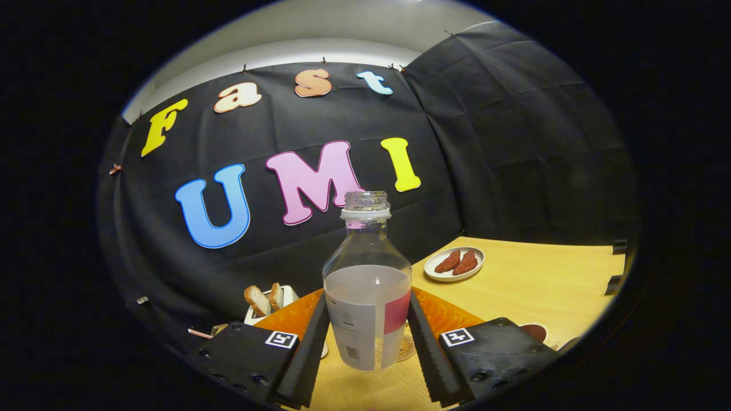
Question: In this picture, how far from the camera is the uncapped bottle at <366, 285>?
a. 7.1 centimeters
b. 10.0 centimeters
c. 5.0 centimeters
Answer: b

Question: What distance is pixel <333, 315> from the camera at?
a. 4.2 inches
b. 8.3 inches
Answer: a

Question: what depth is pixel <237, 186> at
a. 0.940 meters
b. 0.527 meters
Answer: b

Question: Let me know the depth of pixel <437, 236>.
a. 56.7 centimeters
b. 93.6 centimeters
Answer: b

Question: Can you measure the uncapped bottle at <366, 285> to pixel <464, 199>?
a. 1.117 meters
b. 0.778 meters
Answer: a

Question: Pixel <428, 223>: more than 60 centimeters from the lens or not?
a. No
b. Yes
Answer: b

